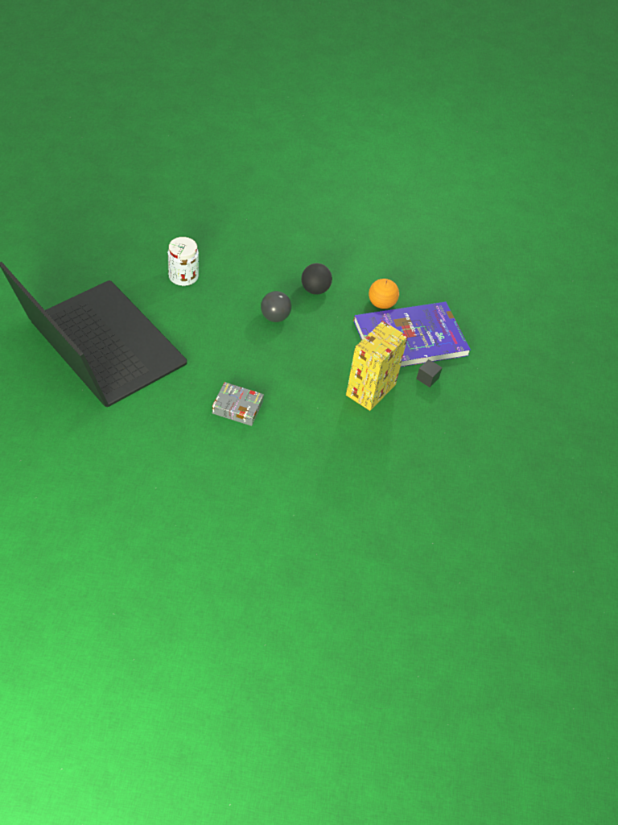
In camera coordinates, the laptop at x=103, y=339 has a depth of 208cm.
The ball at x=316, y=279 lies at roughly 219cm from the camera.
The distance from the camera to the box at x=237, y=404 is 199cm.
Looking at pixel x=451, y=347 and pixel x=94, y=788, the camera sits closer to pixel x=94, y=788.
